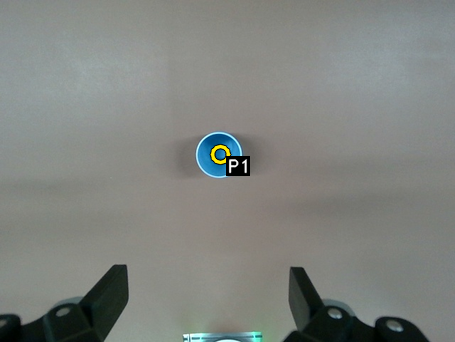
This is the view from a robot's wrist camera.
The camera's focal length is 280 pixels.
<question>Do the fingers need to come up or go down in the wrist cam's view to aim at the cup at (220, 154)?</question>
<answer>Up</answer>
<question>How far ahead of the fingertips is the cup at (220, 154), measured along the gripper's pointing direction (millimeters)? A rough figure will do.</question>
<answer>416 millimetres</answer>
